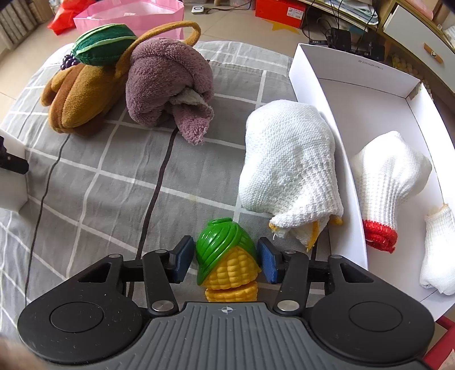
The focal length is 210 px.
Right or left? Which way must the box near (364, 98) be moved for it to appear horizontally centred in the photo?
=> left
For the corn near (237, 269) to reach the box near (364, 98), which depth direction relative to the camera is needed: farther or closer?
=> farther
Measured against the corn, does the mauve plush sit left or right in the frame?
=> left
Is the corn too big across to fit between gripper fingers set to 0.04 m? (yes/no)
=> No.
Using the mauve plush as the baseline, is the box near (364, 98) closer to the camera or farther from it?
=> farther
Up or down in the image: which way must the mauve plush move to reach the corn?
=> down
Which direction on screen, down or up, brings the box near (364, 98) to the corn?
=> down
